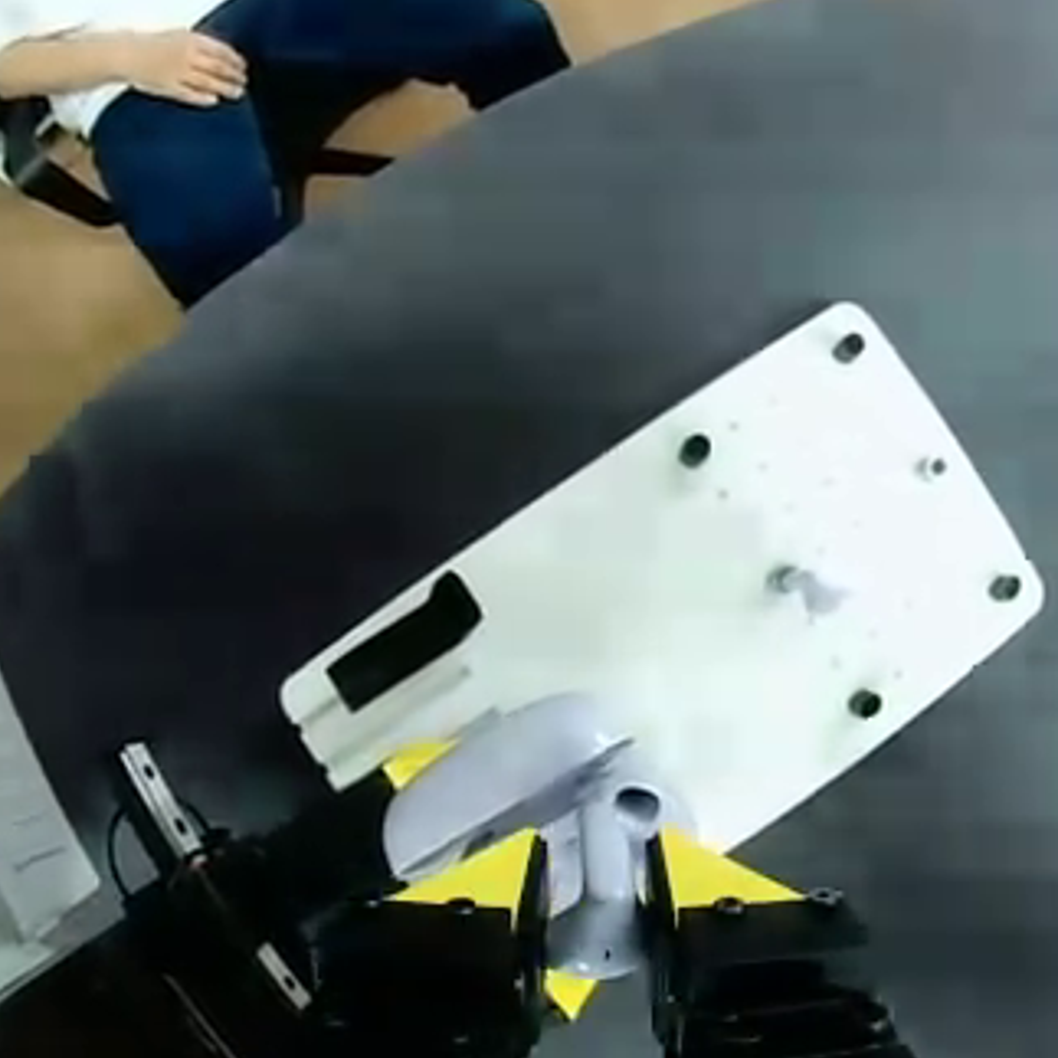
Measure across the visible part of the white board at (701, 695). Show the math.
Actual size ≈ 15.8 cm
Endpoints: (558, 485), (781, 813)
Apparent size = √((781 − 558)² + (813 − 485)²) = 397 px
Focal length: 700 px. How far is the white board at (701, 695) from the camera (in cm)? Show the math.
Depth = focal length × actual size / apparent size = 700 × 15.8 / 397 = 27.9 cm
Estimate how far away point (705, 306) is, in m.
0.28
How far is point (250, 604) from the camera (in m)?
0.28
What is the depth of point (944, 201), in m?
0.28
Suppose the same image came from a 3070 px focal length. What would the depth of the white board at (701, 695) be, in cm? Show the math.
Depth = focal length × actual size / apparent size = 3070 × 15.8 / 397 = 122.2 cm
